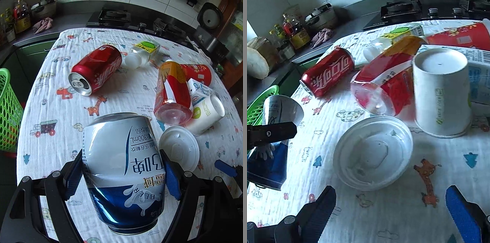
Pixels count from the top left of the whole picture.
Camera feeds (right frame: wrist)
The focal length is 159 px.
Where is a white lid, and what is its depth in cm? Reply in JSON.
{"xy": [373, 151], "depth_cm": 19.0}
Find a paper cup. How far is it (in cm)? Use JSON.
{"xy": [441, 93], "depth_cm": 13.0}
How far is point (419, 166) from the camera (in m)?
0.169
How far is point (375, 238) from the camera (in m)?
0.140
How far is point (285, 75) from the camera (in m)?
0.657
